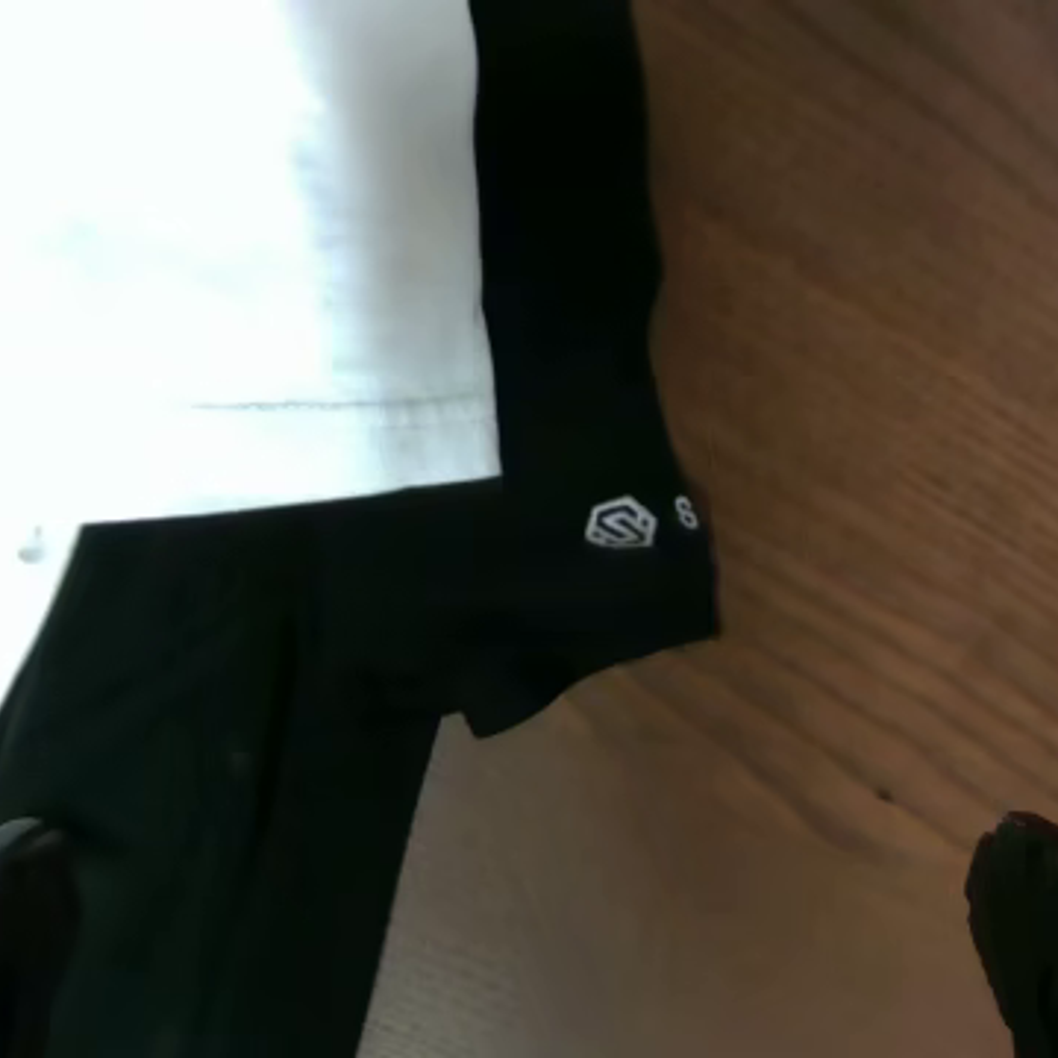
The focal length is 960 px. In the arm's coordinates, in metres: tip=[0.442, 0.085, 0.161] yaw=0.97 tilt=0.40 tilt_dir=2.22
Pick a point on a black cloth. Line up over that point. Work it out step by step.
Black cloth: at (268, 642)
Going straight down, the gripper lands at: (448, 624)
Error right in the image ≈ -0.043 m
Error up in the image ≈ -0.006 m
Image right, in the arm's axes = (cos(yaw), sin(yaw)) = (cos(0.97), sin(0.97)) = (0.565, 0.825)
Image up, in the arm's axes = (-sin(yaw), cos(yaw)) = (-0.825, 0.565)
Move = error right × image right + error up × image up = -0.043 × (0.565, 0.825) + (-0.006) × (-0.825, 0.565) = (-0.019, -0.039) m
New position = tip + move = (0.442, 0.085) + (-0.019, -0.039) = (0.423, 0.046) m
Distance to move = √((-0.019)² + (-0.039)²) = 0.043 m
Already lined up (within 0.02 m)? 0.043 ≥ 0.02, so no
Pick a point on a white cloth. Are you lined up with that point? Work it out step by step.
White cloth: at (33, 251)
Going straight down, the gripper lands at: (448, 624)
Error right in the image ≈ -0.095 m
Error up in the image ≈ 0.087 m
Image right, in the arm's axes = (cos(yaw), sin(yaw)) = (cos(0.97), sin(0.97)) = (0.565, 0.825)
Image up, in the arm's axes = (-sin(yaw), cos(yaw)) = (-0.825, 0.565)
Move = error right × image right + error up × image up = -0.095 × (0.565, 0.825) + 0.087 × (-0.825, 0.565) = (-0.125, -0.029) m
New position = tip + move = (0.442, 0.085) + (-0.125, -0.029) = (0.317, 0.056) m
Distance to move = √((-0.125)² + (-0.029)²) = 0.128 m
Lined up (within 0.02 m)? 0.128 ≥ 0.02, so no
